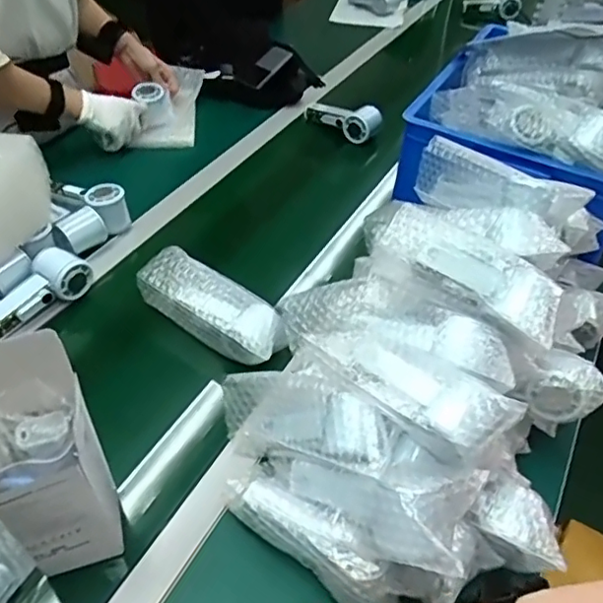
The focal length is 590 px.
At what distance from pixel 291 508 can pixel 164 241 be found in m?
1.45

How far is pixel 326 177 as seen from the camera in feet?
5.60

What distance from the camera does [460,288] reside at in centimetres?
61.1

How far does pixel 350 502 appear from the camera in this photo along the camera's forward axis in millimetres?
522

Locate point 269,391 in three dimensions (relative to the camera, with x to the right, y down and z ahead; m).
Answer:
(-0.033, 0.092, 0.606)

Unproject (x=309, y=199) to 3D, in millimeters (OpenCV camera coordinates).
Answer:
(25, -310, 1795)

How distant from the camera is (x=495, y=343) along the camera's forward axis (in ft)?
1.85

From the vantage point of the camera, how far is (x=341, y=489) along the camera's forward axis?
0.53 meters

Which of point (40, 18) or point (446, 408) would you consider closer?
point (446, 408)

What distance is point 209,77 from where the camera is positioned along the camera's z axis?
120.3 centimetres

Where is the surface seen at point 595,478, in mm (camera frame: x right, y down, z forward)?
(929, 559, 1868)

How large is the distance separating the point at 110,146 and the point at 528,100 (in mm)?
692

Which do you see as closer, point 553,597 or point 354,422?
point 553,597

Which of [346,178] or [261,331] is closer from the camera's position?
[261,331]

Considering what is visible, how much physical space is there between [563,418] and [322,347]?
261 mm

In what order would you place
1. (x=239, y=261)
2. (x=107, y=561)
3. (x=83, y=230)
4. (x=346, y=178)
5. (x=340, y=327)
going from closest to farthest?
(x=107, y=561) → (x=340, y=327) → (x=83, y=230) → (x=346, y=178) → (x=239, y=261)

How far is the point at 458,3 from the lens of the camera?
1629mm

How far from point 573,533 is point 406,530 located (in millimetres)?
955

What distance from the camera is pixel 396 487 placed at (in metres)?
0.48

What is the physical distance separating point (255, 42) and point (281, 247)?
2.640 feet

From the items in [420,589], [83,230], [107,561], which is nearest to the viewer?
[420,589]

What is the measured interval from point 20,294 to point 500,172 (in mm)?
612

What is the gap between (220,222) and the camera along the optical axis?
192.3 cm
